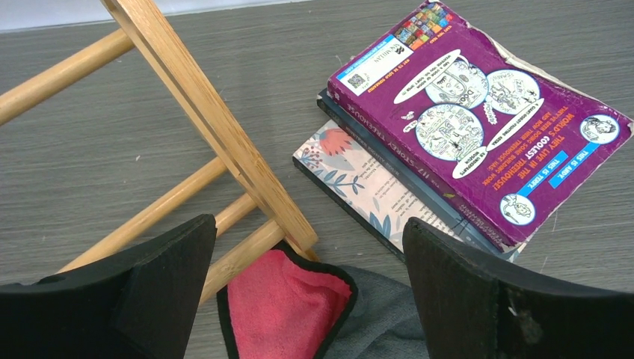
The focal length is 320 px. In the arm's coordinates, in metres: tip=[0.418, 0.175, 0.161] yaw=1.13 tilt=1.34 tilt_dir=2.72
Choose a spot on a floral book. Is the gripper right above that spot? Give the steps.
Floral book: at (346, 172)
Spot straight below the gripper: (311, 241)
Gap right in the picture: about 0.024 m
Gap up in the picture: about 0.088 m
Picture right, in the arm's axes = (cos(yaw), sin(yaw)) = (cos(1.13), sin(1.13)) = (0.427, 0.904)
Picture up, in the arm's axes = (-sin(yaw), cos(yaw)) = (-0.904, 0.427)
Move = gap right * picture right + gap up * picture up = 0.024 * (0.427, 0.904) + 0.088 * (-0.904, 0.427) = (-0.069, 0.059) m
Goal = tip + move = (0.418, 0.175) + (-0.069, 0.059) = (0.349, 0.234) m
Distance to move = sqrt((-0.069)^2 + 0.059^2) = 0.091 m
Lined up (within 0.02 m)? 0.091 >= 0.02, so no
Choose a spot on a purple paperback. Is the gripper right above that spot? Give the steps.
Purple paperback: at (500, 134)
Spot straight below the gripper: (311, 241)
Gap right in the picture: about 0.142 m
Gap up in the picture: about 0.092 m
Picture right, in the arm's axes = (cos(yaw), sin(yaw)) = (cos(1.13), sin(1.13)) = (0.427, 0.904)
Picture up, in the arm's axes = (-sin(yaw), cos(yaw)) = (-0.904, 0.427)
Move = gap right * picture right + gap up * picture up = 0.142 * (0.427, 0.904) + 0.092 * (-0.904, 0.427) = (-0.023, 0.168) m
Goal = tip + move = (0.418, 0.175) + (-0.023, 0.168) = (0.395, 0.343) m
Distance to move = sqrt((-0.023)^2 + 0.168^2) = 0.170 m
Lined up (within 0.02 m)? 0.170 >= 0.02, so no
